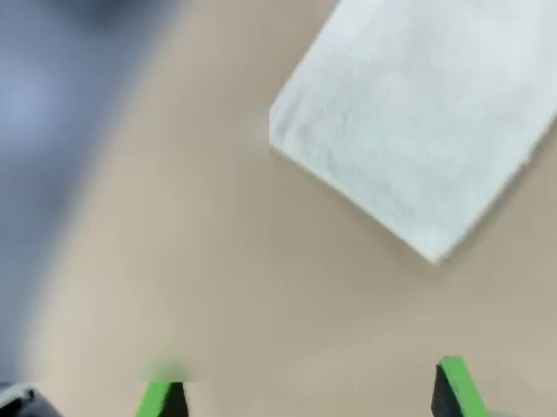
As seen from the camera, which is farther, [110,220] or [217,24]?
[110,220]

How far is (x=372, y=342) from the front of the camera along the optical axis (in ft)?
1.068

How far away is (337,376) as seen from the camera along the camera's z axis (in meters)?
0.337

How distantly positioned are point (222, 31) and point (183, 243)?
6.96 inches

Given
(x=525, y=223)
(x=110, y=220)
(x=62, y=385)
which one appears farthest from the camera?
(x=62, y=385)

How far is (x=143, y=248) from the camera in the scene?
38.4cm

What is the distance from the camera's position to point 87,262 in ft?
1.340

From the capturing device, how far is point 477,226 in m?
0.293

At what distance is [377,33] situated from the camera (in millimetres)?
302

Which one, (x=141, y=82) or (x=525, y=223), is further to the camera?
(x=141, y=82)

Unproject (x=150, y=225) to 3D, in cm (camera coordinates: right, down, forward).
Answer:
(-11.2, 1.3, 37.9)

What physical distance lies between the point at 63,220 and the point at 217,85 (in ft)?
0.685

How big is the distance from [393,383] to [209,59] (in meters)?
0.295

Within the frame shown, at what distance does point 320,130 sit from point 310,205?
0.056 meters

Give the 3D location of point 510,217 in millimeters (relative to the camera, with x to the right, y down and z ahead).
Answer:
(161, 4, 284)

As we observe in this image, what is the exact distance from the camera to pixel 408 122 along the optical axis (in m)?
0.302

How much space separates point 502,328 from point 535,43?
0.209 m

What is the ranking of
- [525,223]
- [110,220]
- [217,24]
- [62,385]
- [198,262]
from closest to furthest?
[525,223]
[217,24]
[198,262]
[110,220]
[62,385]

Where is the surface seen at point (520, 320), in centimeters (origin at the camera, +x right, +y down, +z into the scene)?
(17.6, 7.9, 28.7)

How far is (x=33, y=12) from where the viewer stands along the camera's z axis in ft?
1.352

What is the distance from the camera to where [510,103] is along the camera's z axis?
0.277 meters

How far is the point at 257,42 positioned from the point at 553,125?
0.227 m

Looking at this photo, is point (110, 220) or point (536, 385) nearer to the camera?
point (536, 385)
